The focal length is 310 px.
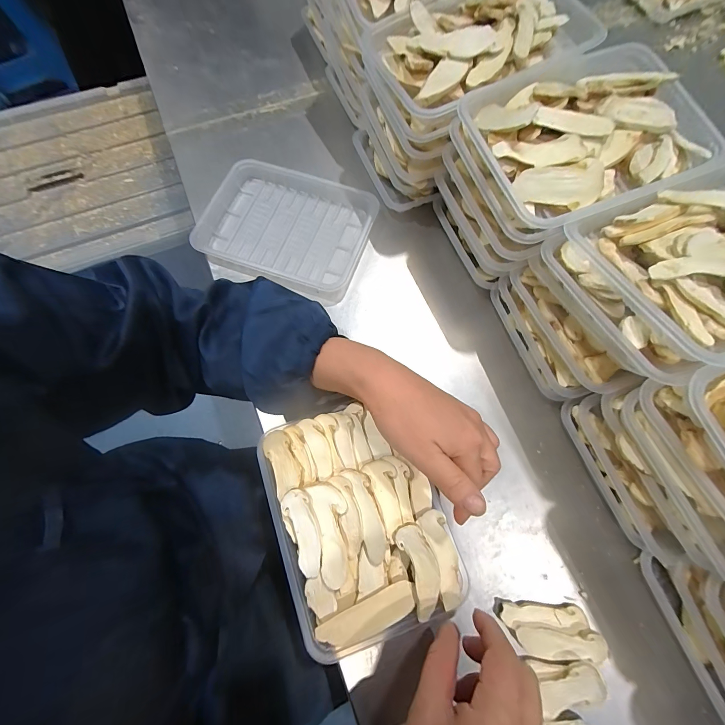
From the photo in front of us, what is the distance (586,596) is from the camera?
0.876ft

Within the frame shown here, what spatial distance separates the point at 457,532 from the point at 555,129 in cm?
34.2

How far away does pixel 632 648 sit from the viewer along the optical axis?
261 millimetres

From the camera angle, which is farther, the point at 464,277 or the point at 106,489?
the point at 464,277

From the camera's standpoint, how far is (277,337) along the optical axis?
0.244m

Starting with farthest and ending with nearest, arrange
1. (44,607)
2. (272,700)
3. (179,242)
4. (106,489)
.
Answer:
(179,242) > (272,700) > (106,489) > (44,607)

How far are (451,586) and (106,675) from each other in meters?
0.225

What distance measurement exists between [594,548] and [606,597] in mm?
38

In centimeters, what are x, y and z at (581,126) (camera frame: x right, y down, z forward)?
(16.8, -18.1, 24.2)

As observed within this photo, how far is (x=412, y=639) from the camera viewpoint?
0.255 meters

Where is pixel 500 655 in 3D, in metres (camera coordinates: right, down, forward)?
(0.086, 0.182, 0.196)

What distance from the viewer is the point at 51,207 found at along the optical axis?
2.265 feet

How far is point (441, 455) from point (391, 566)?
0.378 feet

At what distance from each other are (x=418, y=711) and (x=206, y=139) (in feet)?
2.033

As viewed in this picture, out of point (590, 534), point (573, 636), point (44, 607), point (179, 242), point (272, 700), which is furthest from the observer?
point (179, 242)

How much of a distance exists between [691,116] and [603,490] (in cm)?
33.5

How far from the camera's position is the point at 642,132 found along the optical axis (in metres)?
0.246

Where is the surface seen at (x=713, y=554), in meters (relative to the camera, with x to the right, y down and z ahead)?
(0.240, 0.131, 0.215)

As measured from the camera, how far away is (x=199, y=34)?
501 millimetres

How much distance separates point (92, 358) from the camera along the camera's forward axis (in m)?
0.204

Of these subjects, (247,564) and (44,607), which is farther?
(247,564)

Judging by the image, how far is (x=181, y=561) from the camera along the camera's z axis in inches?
12.12

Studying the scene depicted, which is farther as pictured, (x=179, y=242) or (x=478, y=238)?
(x=179, y=242)
